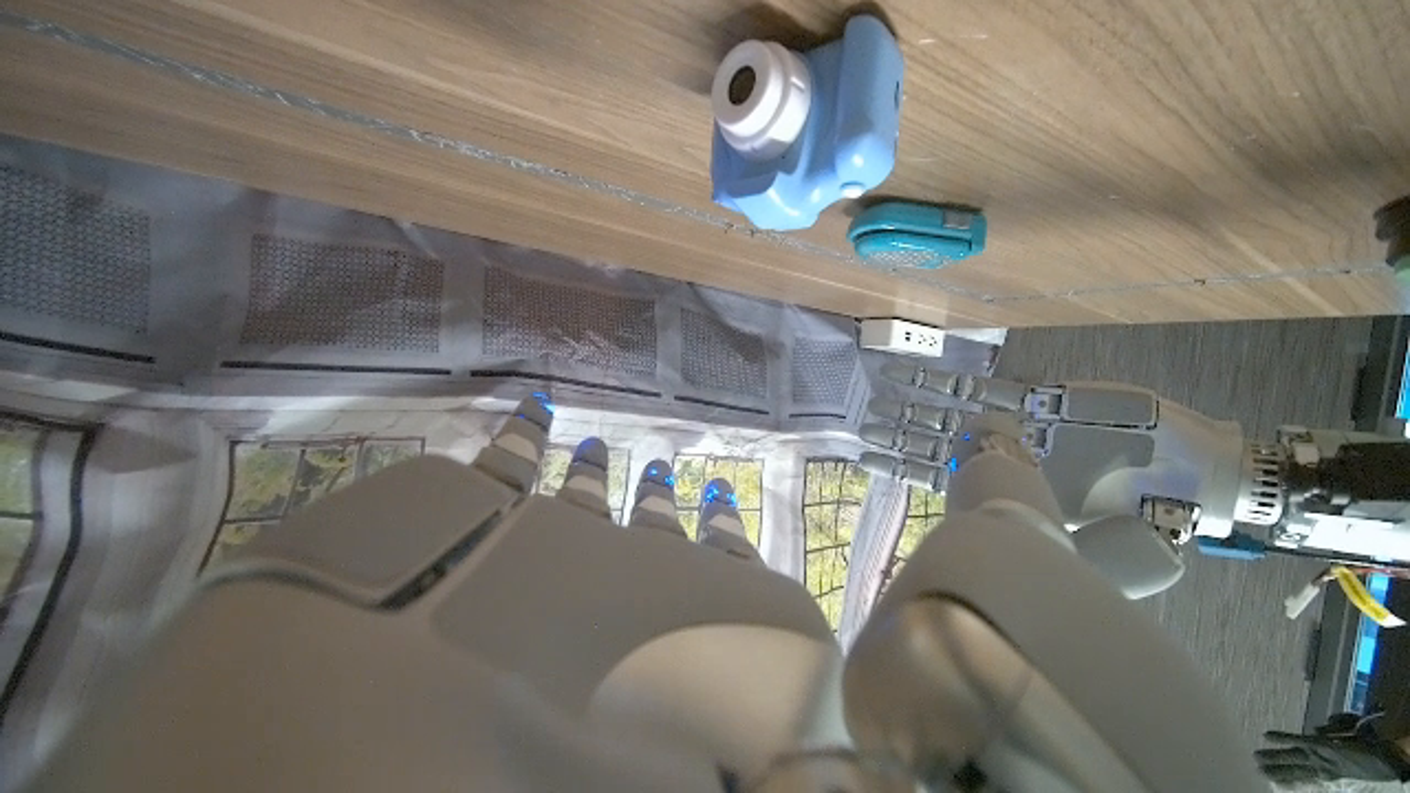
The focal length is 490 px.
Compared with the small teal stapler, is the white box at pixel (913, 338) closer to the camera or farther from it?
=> farther
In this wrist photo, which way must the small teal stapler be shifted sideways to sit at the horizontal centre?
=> left
